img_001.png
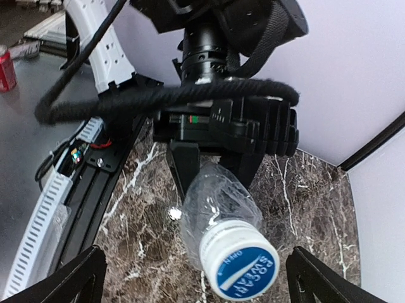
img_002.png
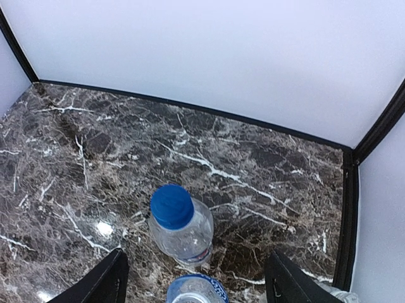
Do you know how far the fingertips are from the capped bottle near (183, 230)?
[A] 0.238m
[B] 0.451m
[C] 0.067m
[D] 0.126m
[C] 0.067m
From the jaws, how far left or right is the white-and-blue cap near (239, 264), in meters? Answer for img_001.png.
right: 0.017m
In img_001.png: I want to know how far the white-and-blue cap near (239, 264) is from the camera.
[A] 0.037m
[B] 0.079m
[B] 0.079m
